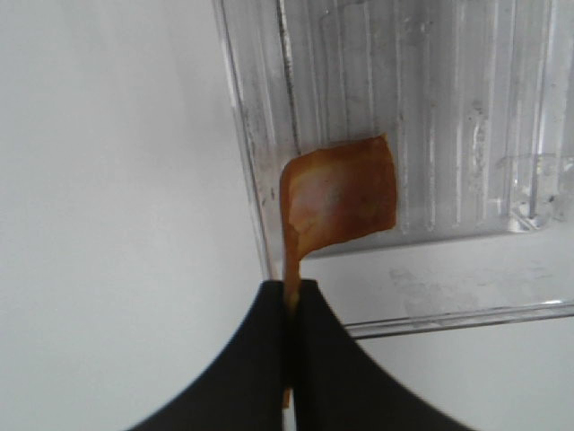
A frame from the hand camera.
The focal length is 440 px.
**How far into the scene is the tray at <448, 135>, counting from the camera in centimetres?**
18.5

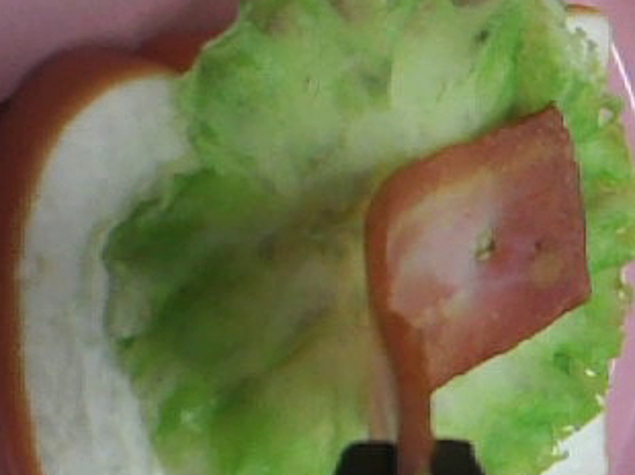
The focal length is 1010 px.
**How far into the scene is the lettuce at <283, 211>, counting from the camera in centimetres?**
16.3

